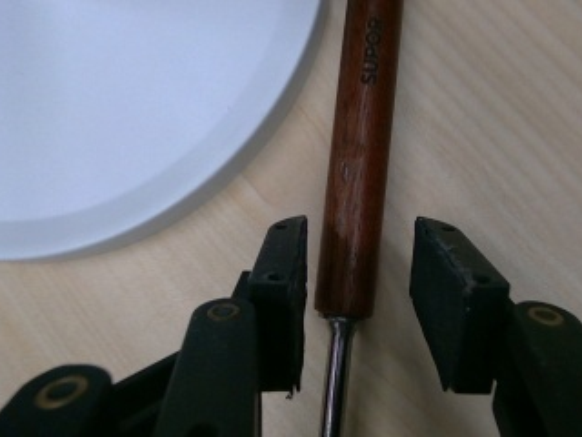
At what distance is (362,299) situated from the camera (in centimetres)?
11.6

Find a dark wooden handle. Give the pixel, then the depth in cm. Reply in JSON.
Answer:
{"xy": [359, 164], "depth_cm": 10.0}

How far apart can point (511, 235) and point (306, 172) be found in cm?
7.0

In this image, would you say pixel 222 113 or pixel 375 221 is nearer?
pixel 375 221

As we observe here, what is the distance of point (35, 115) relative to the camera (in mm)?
143

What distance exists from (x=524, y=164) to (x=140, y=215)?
126 millimetres

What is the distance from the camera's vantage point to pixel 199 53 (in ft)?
0.444

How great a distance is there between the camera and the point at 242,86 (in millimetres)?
130

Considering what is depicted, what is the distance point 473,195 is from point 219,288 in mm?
90

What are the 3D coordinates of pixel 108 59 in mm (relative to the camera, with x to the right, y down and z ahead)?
(-63, -55, 141)

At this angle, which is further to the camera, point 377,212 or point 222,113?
point 222,113

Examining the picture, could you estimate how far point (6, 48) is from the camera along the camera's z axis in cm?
14.8

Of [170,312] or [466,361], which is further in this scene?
[170,312]

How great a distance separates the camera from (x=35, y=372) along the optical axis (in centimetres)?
14.1

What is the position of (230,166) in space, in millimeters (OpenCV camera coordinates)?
(-19, -17, 130)

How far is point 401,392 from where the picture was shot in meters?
0.122

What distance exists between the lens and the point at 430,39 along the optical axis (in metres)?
0.134
